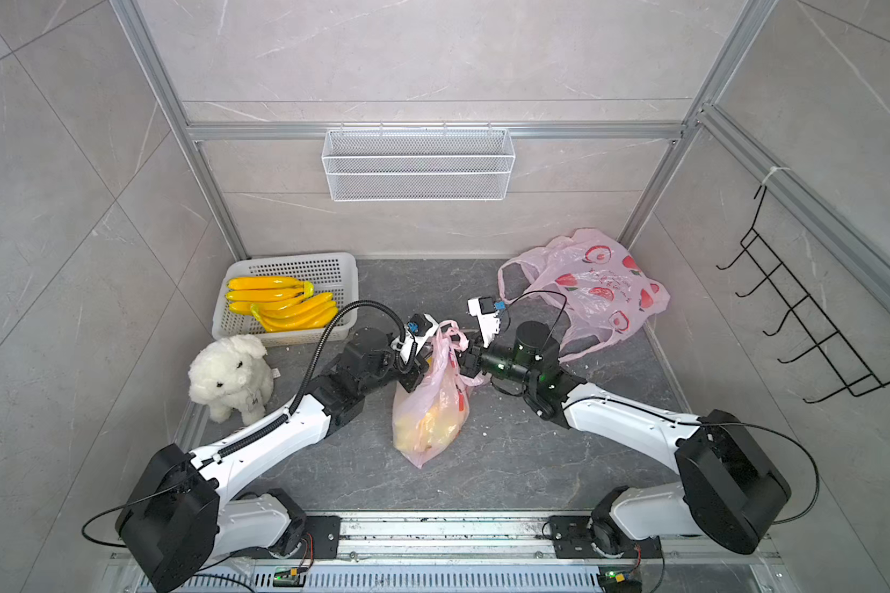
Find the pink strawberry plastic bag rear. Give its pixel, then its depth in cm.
(601, 290), 104.1 cm
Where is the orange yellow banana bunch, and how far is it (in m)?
(279, 304), 1.069 m
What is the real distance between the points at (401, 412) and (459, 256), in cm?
63.0
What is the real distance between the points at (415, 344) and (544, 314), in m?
0.612
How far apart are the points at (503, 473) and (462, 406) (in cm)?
17.7
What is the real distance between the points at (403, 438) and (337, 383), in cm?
23.3
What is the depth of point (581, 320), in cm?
104.4
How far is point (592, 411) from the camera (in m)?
0.570
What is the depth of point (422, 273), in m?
1.208
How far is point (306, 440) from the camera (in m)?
0.539
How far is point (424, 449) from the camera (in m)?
0.803
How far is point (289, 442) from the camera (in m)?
0.509
